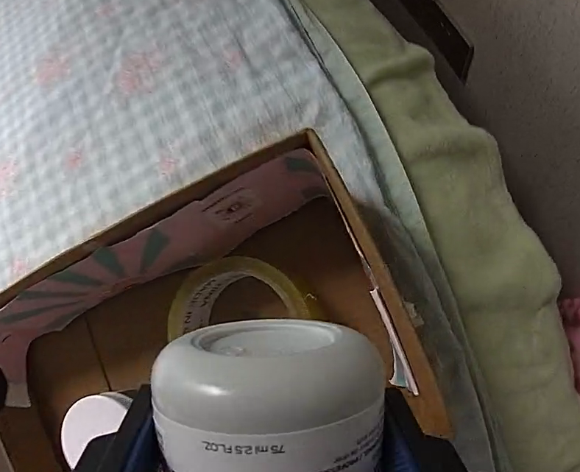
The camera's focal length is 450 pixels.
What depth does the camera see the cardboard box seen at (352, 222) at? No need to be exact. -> 21cm
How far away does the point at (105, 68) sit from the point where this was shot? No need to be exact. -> 38cm
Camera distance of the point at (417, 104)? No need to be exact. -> 33cm
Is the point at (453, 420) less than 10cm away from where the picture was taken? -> no
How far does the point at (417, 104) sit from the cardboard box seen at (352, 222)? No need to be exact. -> 17cm
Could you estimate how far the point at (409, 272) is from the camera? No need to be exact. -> 29cm
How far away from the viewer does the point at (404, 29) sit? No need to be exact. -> 66cm
